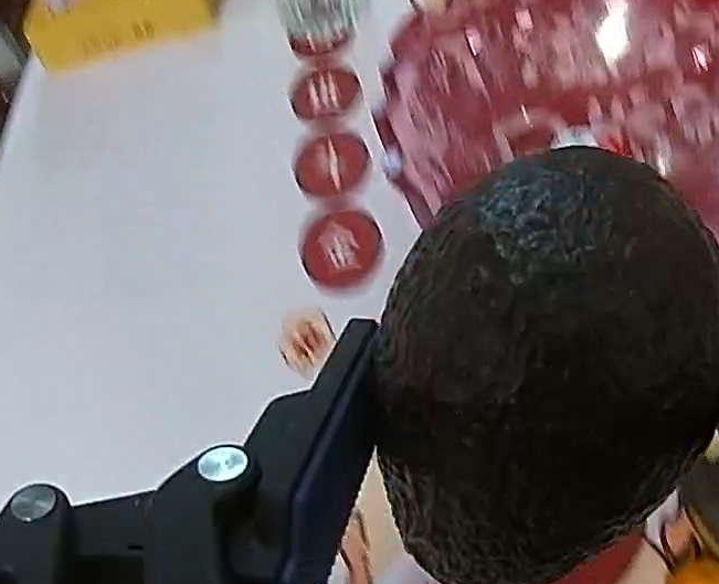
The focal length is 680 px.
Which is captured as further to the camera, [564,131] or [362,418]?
[564,131]

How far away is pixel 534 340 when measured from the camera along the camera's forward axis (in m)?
0.08

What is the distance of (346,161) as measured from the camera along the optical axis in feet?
1.56

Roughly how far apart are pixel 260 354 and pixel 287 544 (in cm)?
35.4

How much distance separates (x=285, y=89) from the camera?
1.685 ft

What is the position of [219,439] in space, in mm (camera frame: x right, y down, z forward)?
(-88, 91, 406)

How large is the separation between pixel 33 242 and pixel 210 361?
189 mm

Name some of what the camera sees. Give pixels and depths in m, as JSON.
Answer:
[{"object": "avocado", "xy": [556, 375], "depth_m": 0.083}]

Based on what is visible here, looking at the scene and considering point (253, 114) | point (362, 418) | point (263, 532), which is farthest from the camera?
point (253, 114)

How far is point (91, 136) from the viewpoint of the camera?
1.729ft

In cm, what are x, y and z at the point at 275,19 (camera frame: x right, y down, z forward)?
(-8.0, -22.8, 55.1)

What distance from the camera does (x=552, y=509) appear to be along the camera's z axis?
0.09 m

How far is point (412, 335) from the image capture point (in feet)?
0.31

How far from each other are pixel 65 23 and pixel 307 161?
271 millimetres

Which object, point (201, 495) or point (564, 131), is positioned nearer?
point (201, 495)

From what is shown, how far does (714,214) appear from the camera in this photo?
1.217ft

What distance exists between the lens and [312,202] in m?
0.47

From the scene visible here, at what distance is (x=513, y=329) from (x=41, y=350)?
447 mm
